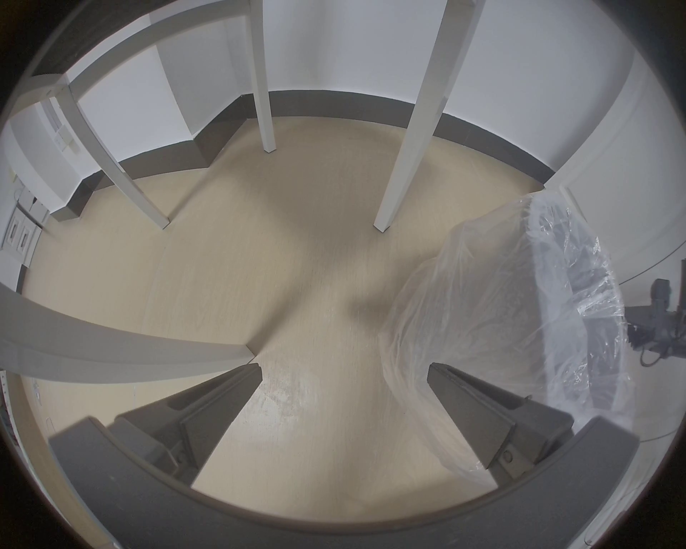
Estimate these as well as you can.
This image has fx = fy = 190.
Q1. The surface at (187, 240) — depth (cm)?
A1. around 31.4 cm

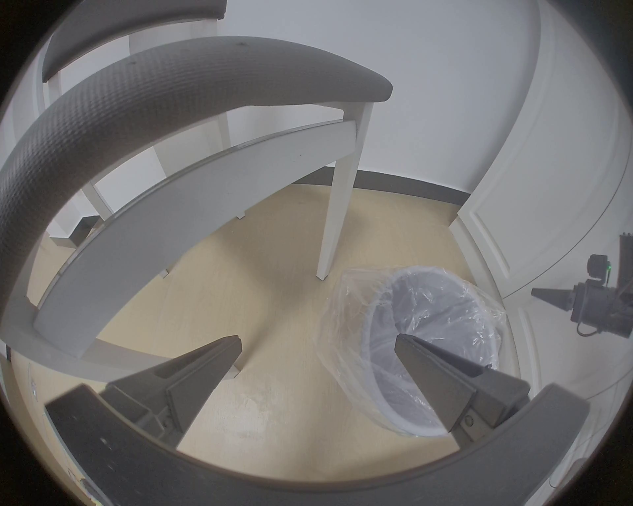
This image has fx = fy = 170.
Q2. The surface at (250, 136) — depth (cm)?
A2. around 55.0 cm

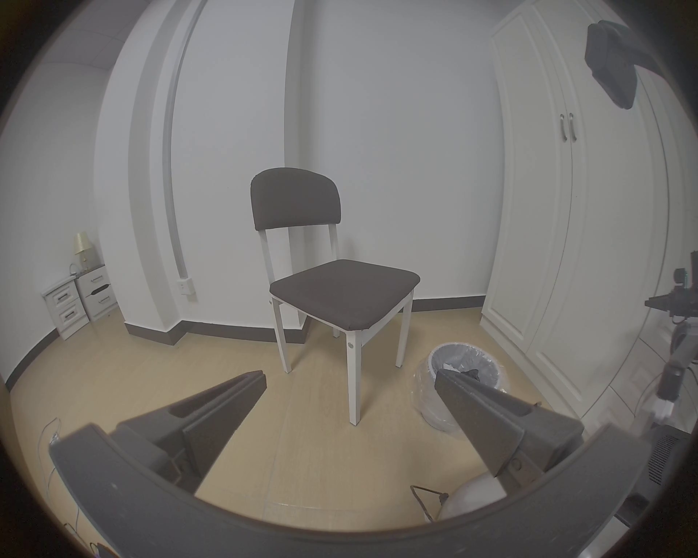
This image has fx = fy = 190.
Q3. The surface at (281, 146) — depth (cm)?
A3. around 61.8 cm

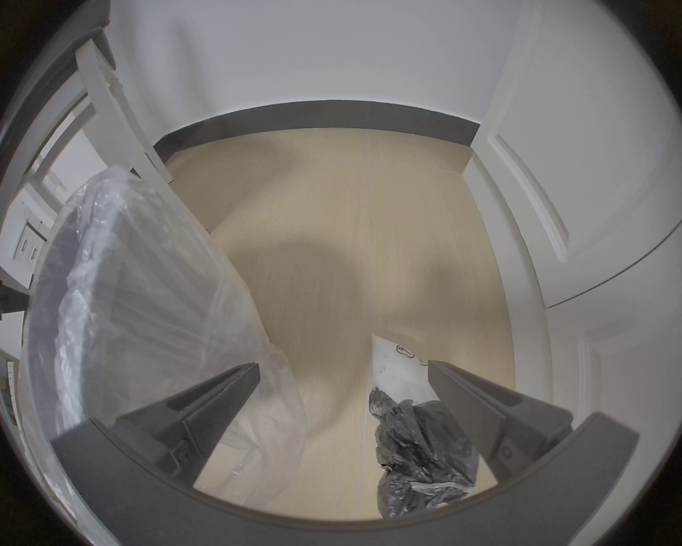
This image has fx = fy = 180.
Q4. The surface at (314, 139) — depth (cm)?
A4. around 47.2 cm

